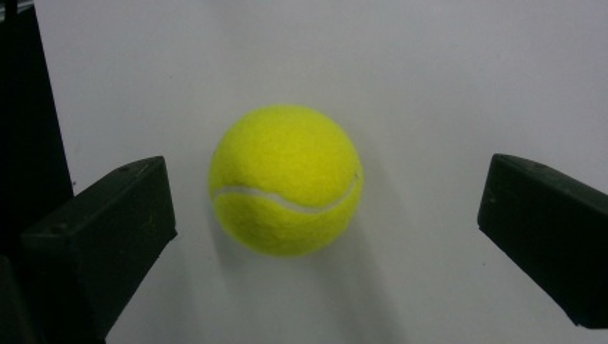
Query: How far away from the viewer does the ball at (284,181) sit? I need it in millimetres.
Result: 108 millimetres
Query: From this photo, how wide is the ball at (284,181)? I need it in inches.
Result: 2.4 inches
